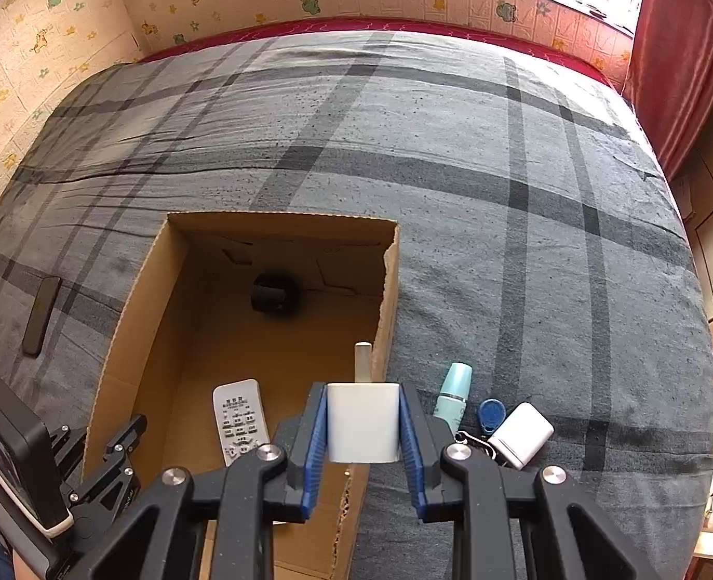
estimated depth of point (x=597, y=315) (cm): 28.4
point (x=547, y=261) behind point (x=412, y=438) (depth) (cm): 24.1
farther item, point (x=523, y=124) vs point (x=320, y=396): point (x=523, y=124)
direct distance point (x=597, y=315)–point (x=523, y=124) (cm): 35.0
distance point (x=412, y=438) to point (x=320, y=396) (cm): 3.6
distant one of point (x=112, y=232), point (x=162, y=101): point (x=162, y=101)
